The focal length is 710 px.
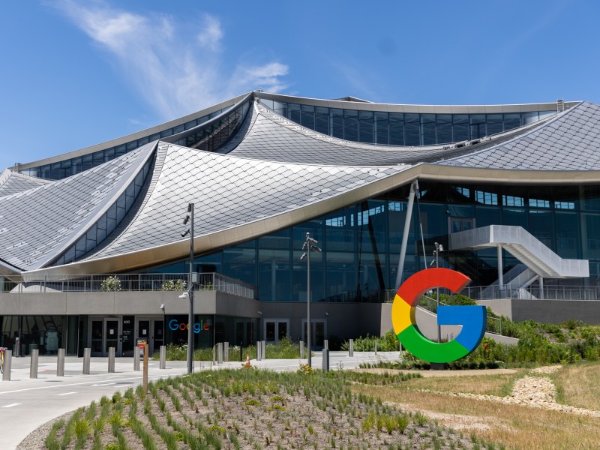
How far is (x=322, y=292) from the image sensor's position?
4650cm

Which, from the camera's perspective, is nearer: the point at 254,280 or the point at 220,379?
the point at 220,379

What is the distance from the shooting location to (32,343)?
39250 millimetres

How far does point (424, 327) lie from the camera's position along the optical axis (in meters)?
40.9

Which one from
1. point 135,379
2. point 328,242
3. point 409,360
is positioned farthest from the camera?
point 328,242

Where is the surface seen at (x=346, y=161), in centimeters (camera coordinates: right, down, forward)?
(340, -467, 5269)

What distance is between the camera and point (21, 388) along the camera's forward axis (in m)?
22.2

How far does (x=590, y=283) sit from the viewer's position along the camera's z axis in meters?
50.7

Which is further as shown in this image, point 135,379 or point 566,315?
point 566,315

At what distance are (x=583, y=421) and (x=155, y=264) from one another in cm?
3172

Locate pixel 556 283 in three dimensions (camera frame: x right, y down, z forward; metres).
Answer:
(17.78, 4.02, 49.44)

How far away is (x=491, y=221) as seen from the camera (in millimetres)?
51469

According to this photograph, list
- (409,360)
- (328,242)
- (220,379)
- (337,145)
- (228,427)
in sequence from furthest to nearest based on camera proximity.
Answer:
(337,145) > (328,242) > (409,360) > (220,379) > (228,427)

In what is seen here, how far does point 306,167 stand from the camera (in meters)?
49.8

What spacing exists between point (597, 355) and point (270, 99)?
45.0m

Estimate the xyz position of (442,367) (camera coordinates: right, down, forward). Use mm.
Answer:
(5583, 5583, 28062)

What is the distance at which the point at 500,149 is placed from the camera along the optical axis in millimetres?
52344

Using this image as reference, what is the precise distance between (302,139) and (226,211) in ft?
58.7

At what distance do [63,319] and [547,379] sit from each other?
87.2 ft

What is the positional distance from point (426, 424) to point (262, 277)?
107 feet

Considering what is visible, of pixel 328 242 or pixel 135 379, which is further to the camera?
pixel 328 242

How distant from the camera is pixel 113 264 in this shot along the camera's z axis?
134 feet

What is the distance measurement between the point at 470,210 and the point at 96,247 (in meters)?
26.0
